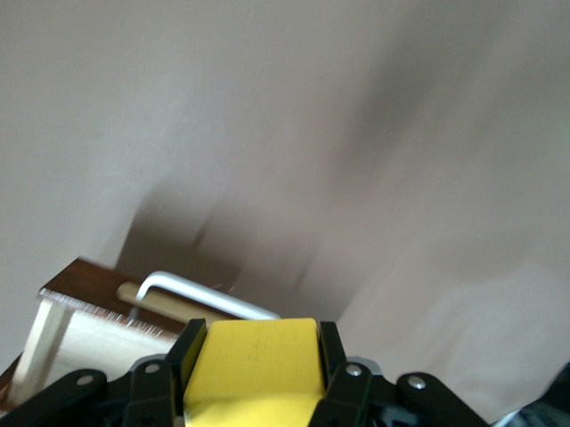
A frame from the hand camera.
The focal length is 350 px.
Checking the surface at <319, 167> against the surface at <495, 398>, the one with less depth is the surface at <319, 167>.
In the depth comparison of the surface at <550, 261> and the surface at <164, 335>, the closer one is the surface at <164, 335>.
Measured from the camera, the surface at <257, 249> is 20.8in away.
